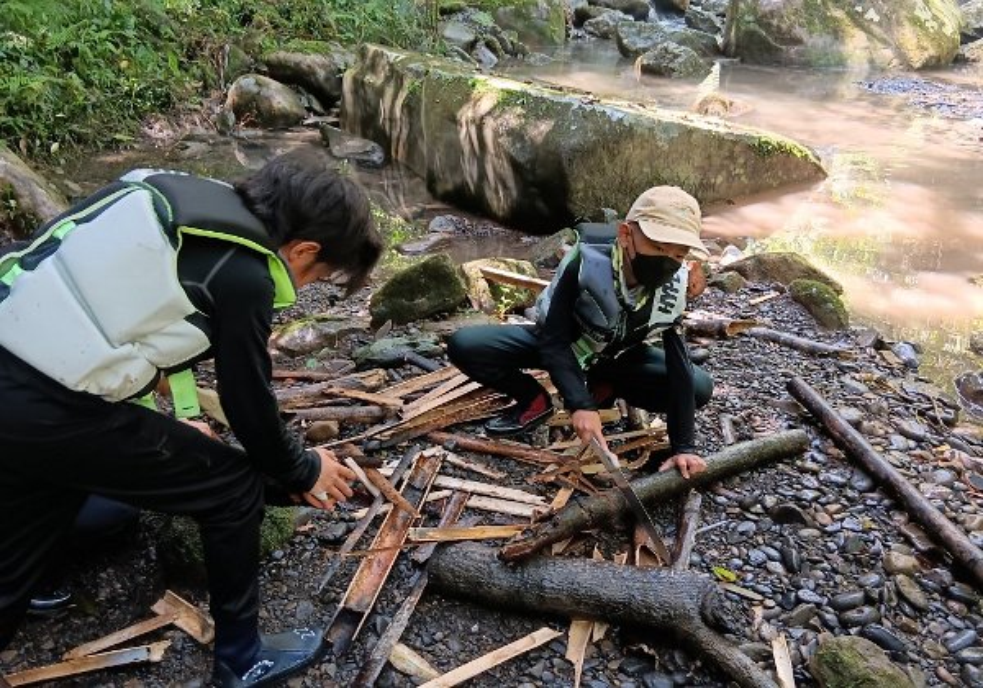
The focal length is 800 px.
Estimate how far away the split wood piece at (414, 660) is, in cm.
302.1
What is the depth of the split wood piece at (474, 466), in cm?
419.9
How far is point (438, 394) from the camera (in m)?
4.852
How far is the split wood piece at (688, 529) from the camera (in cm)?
373.4
